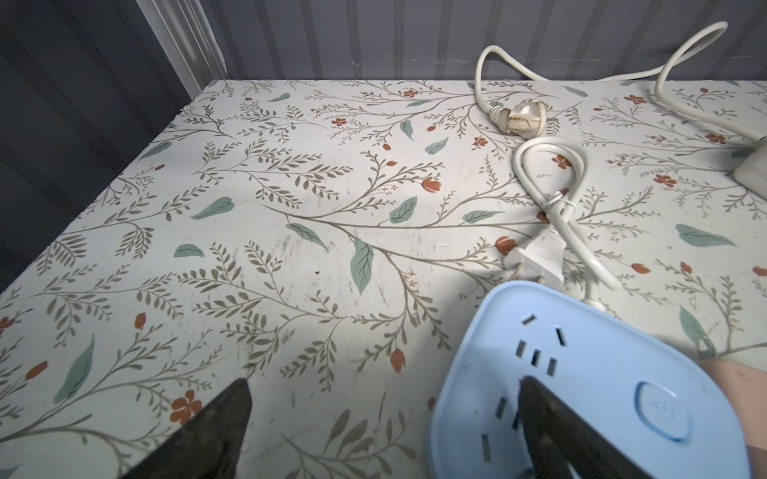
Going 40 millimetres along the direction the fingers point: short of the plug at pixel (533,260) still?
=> yep
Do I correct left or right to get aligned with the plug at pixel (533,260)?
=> From what I can see, right.
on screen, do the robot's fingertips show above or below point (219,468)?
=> The robot's fingertips appear above point (219,468) in the 2D image.
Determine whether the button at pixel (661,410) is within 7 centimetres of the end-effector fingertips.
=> nope
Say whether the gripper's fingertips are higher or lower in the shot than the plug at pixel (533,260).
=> The gripper's fingertips are lower in the shot.
